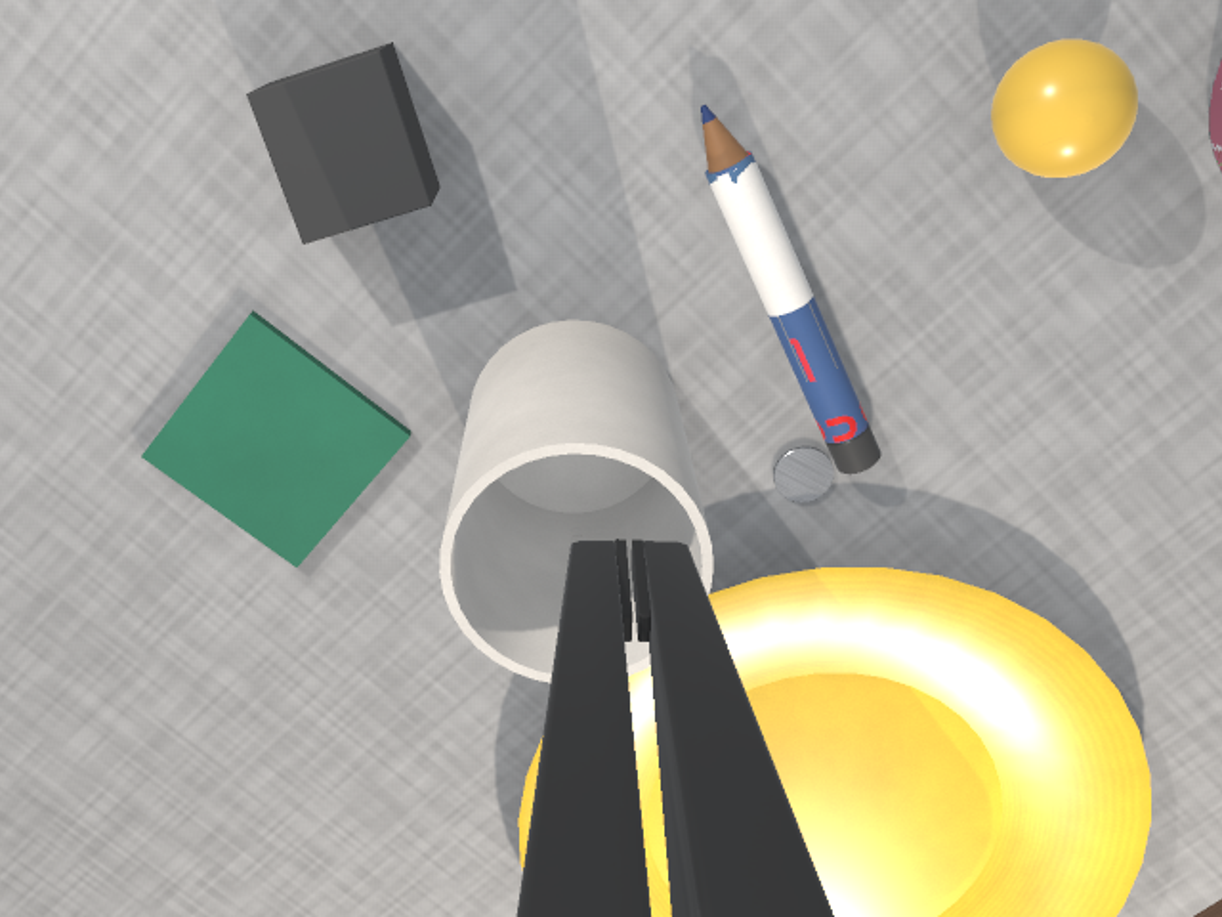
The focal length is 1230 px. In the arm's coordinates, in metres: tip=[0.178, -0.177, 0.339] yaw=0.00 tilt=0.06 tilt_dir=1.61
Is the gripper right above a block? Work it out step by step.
Block: pixel (346, 144)
Going straight down, the gripper lands at: (593, 197)
Offset right in the image ~ -0.075 m
Offset up in the image ~ 0.022 m
Image right, in the arm's axes = (cos(yaw), sin(yaw)) = (cos(0.00), sin(0.00)) = (1.000, 0.000)
Image up, in the arm's axes = (-sin(yaw), cos(yaw)) = (0.000, 1.000)
Move = offset right * image right + offset up * image up = -0.075 * (1.000, 0.000) + 0.022 * (0.000, 1.000) = (-0.075, 0.022) m
Target = tip + move = (0.178, -0.177) + (-0.075, 0.022) = (0.103, -0.155) m
Distance to move = sqrt((-0.075)**2 + 0.022**2) = 0.078 m
Lined up (within 0.02 m)? 0.078 >= 0.02, so no
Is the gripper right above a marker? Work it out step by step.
Marker: pixel (787, 298)
Going straight down, the gripper lands at: (593, 197)
Offset right in the image ~ 0.063 m
Offset up in the image ~ -0.029 m
Image right, in the arm's axes = (cos(yaw), sin(yaw)) = (cos(0.00), sin(0.00)) = (1.000, 0.000)
Image up, in the arm's axes = (-sin(yaw), cos(yaw)) = (0.000, 1.000)
Move = offset right * image right + offset up * image up = 0.063 * (1.000, 0.000) + (-0.029) * (0.000, 1.000) = (0.063, -0.029) m
Target = tip + move = (0.178, -0.177) + (0.063, -0.029) = (0.241, -0.206) m
Distance to move = sqrt(0.063**2 + (-0.029)**2) = 0.069 m
Lined up (within 0.02 m)? 0.069 >= 0.02, so no
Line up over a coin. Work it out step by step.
Coin: pixel (802, 474)
Going straight down, the gripper lands at: (593, 197)
Offset right in the image ~ 0.076 m
Offset up in the image ~ -0.097 m
Image right, in the arm's axes = (cos(yaw), sin(yaw)) = (cos(0.00), sin(0.00)) = (1.000, 0.000)
Image up, in the arm's axes = (-sin(yaw), cos(yaw)) = (0.000, 1.000)
Move = offset right * image right + offset up * image up = 0.076 * (1.000, 0.000) + (-0.097) * (0.000, 1.000) = (0.076, -0.097) m
Target = tip + move = (0.178, -0.177) + (0.076, -0.097) = (0.254, -0.274) m
Distance to move = sqrt(0.076**2 + (-0.097)**2) = 0.123 m
Lined up before the move (within 0.02 m)? 0.123 >= 0.02, so no
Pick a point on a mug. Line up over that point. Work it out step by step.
Mug: pixel (562, 497)
Going straight down, the gripper lands at: (593, 197)
Offset right in the image ~ -0.009 m
Offset up in the image ~ -0.106 m
Image right, in the arm's axes = (cos(yaw), sin(yaw)) = (cos(0.00), sin(0.00)) = (1.000, 0.000)
Image up, in the arm's axes = (-sin(yaw), cos(yaw)) = (0.000, 1.000)
Move = offset right * image right + offset up * image up = -0.009 * (1.000, 0.000) + (-0.106) * (0.000, 1.000) = (-0.009, -0.106) m
Target = tip + move = (0.178, -0.177) + (-0.009, -0.106) = (0.169, -0.283) m
Distance to move = sqrt((-0.009)**2 + (-0.106)**2) = 0.106 m
Lined up before the move (within 0.02 m)? 0.106 >= 0.02, so no
